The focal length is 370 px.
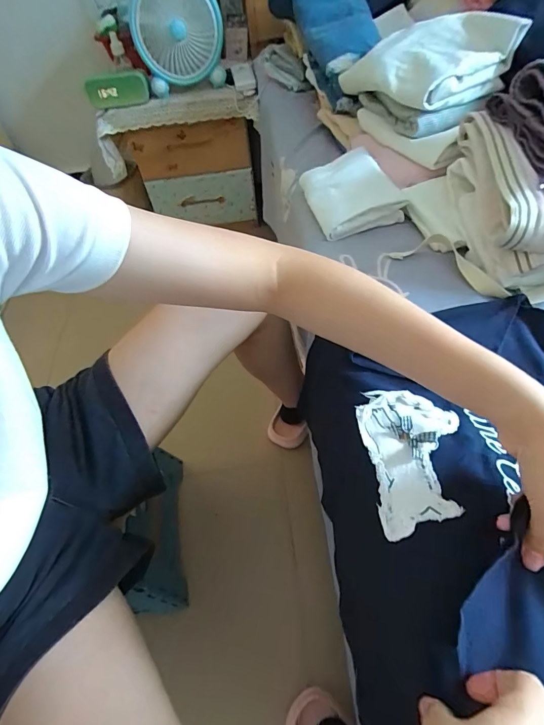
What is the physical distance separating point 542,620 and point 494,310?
295 mm

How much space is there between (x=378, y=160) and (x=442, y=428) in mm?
453

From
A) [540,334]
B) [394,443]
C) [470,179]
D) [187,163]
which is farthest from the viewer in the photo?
[187,163]

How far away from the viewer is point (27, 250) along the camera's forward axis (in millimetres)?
220

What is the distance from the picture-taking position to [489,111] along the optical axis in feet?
1.516

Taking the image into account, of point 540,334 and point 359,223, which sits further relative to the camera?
point 359,223

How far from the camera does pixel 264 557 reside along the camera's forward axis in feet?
2.325

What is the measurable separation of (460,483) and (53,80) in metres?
1.250

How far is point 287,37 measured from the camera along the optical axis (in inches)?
33.91

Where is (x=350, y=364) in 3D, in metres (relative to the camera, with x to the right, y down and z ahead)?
(0.086, 0.002, 0.404)

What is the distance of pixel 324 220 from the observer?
54.3cm

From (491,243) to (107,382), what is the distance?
1.657ft

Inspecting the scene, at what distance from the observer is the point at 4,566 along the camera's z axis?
24.2 cm

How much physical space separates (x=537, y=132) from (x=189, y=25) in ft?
2.718

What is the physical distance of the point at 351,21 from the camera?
678 millimetres

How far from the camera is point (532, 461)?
0.808 ft

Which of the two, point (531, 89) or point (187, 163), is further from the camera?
point (187, 163)

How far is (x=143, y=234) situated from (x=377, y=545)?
46.6 cm

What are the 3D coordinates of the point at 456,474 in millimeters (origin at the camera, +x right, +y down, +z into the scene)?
(156, 95, 310)

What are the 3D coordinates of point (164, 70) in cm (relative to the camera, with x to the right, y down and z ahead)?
(-26.0, -71.0, 89.1)

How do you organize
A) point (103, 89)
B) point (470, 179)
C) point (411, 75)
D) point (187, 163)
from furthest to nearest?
1. point (187, 163)
2. point (103, 89)
3. point (411, 75)
4. point (470, 179)

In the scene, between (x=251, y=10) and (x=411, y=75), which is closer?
(x=411, y=75)

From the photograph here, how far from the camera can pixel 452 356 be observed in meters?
0.259
